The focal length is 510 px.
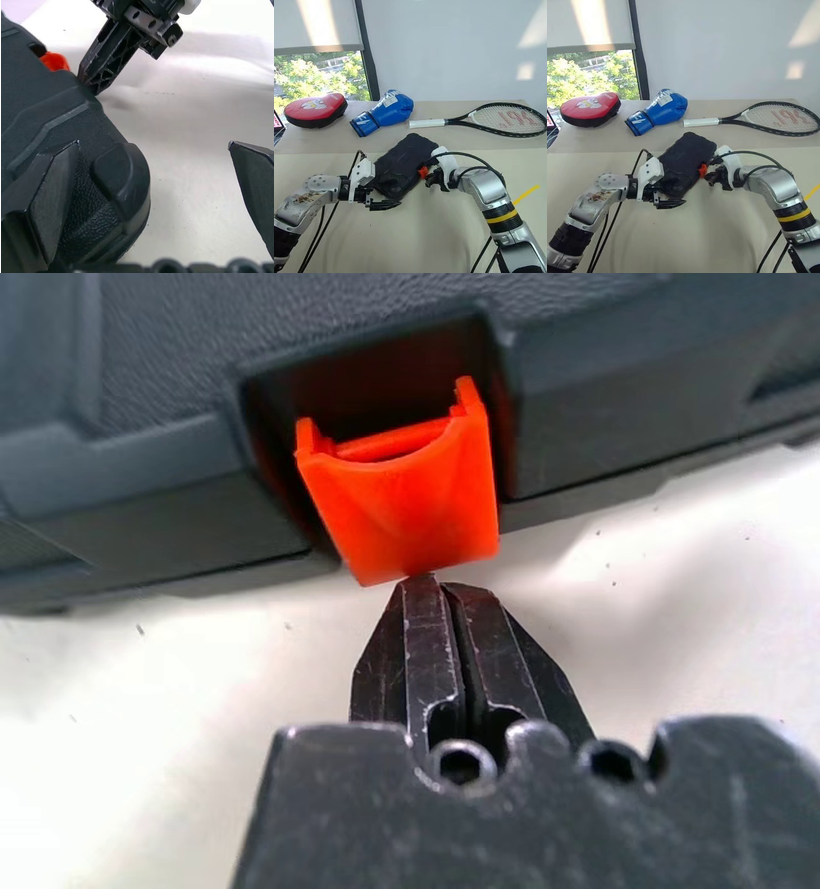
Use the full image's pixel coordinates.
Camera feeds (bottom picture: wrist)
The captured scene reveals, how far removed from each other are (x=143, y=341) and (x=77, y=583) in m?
0.050

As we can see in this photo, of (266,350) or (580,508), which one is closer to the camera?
(266,350)

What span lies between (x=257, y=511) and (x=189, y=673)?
0.062 metres

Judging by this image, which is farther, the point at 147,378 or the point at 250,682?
the point at 250,682

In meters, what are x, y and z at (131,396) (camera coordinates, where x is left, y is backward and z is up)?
(0.038, -0.069, 0.025)

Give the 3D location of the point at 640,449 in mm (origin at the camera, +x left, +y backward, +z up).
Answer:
(-38, -81, 21)

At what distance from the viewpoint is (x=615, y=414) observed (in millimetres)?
72

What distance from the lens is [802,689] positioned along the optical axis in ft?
0.325

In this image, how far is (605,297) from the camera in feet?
0.204

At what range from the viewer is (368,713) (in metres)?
0.063

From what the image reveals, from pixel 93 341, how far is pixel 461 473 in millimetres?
57

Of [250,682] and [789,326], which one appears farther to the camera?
[250,682]

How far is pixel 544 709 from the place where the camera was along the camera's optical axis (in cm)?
6.3

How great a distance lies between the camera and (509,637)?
0.244 feet

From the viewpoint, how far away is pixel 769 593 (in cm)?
10.5

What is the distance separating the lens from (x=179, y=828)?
11.4 centimetres

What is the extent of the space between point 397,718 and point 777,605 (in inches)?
3.54
